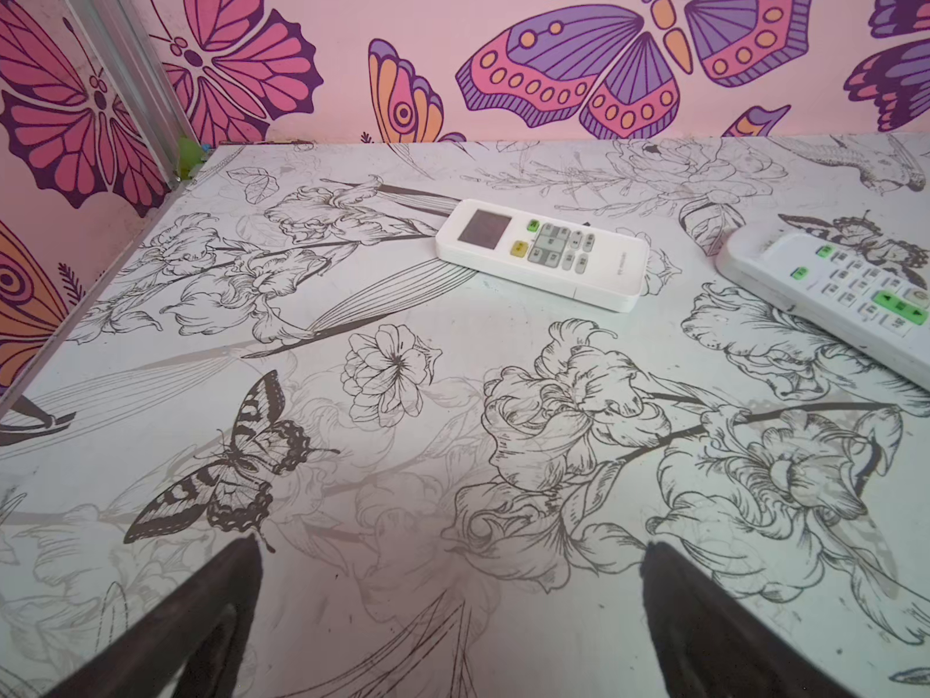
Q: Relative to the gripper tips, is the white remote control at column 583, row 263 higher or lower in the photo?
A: higher
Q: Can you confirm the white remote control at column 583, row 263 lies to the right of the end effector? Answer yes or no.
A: yes
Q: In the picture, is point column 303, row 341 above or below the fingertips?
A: above
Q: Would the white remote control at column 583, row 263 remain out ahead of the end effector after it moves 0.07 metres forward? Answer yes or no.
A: yes
